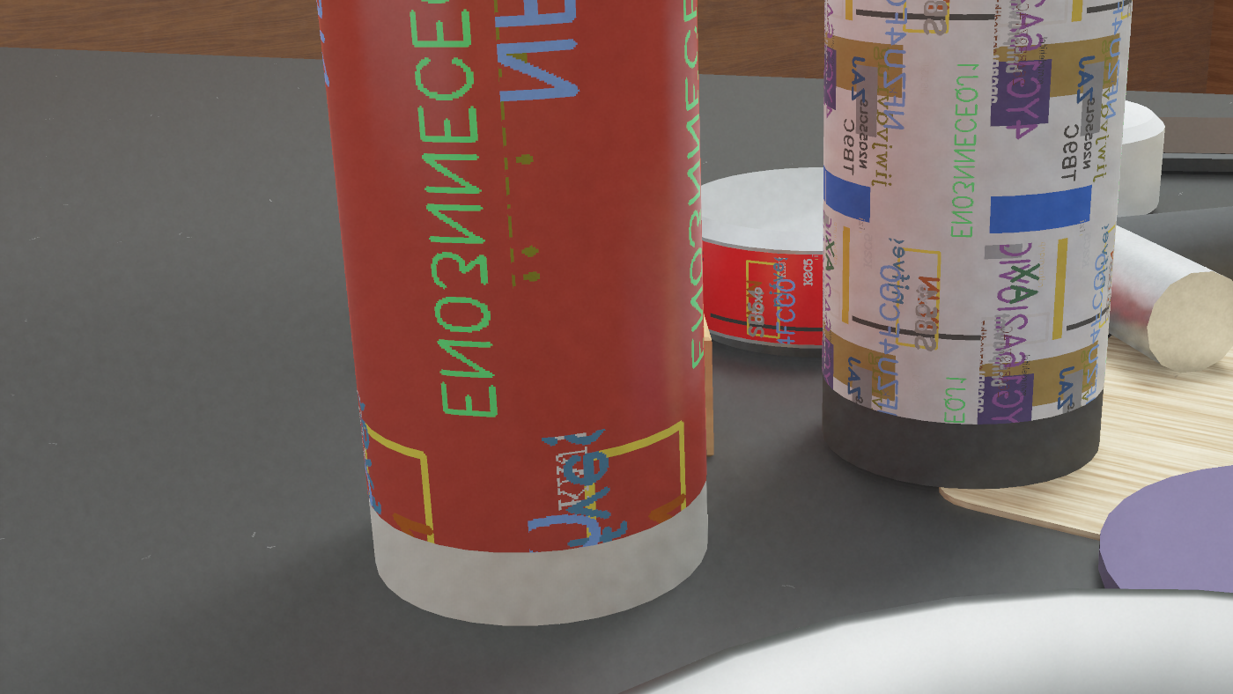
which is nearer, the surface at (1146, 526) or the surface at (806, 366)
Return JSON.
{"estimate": "surface at (1146, 526)"}
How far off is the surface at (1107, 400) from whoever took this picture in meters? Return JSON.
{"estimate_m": 0.364}
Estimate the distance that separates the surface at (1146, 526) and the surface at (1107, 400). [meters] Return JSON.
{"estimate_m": 0.078}
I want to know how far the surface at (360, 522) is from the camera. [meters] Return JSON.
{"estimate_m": 0.319}
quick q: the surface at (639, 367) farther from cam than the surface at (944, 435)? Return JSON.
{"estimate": false}
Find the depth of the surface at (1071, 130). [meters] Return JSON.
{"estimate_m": 0.296}
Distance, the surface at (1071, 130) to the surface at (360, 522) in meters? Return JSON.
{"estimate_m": 0.167}
